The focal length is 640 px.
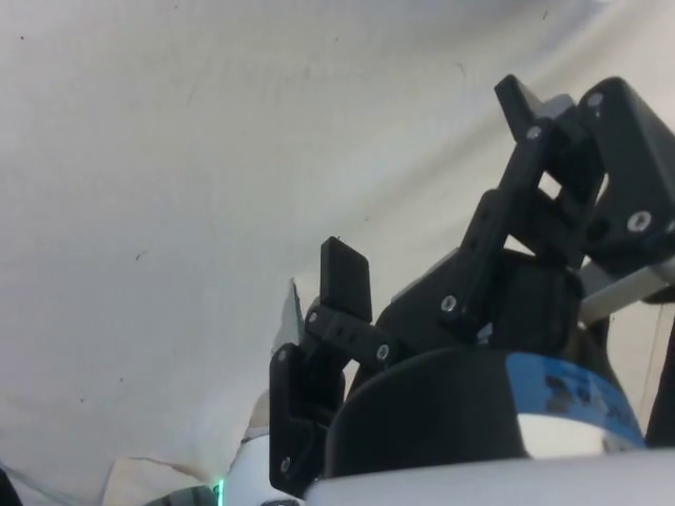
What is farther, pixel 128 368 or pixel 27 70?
pixel 128 368

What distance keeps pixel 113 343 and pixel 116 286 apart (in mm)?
76

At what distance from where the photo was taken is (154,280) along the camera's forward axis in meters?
0.650

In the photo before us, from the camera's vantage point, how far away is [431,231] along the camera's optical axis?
0.638 metres

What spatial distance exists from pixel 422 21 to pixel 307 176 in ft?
0.547

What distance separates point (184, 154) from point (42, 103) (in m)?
0.120

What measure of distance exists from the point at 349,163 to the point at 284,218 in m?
0.084

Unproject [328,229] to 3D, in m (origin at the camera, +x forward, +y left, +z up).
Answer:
(0.628, 0.011, 0.034)

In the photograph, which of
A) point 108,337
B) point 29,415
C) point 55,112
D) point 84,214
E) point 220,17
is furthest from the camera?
point 29,415

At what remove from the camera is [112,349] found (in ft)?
2.278

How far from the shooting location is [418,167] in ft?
1.961

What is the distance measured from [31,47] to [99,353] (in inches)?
12.80

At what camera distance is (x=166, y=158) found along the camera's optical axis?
576 millimetres

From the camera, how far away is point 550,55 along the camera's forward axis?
54.8 centimetres

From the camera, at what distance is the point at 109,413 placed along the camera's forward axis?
2.452ft

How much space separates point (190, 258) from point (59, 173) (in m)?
0.140

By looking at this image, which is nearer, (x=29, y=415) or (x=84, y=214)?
(x=84, y=214)

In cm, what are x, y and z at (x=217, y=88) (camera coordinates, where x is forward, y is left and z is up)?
(54.4, 10.3, 14.9)

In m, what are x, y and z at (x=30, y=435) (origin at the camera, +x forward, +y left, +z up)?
(0.758, 0.363, -0.202)

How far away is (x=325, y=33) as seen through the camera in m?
0.525

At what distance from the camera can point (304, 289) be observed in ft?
2.189

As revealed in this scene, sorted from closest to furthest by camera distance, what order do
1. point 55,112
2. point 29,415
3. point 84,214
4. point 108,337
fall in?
point 55,112 < point 84,214 < point 108,337 < point 29,415

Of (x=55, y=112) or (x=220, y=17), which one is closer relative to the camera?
(x=220, y=17)
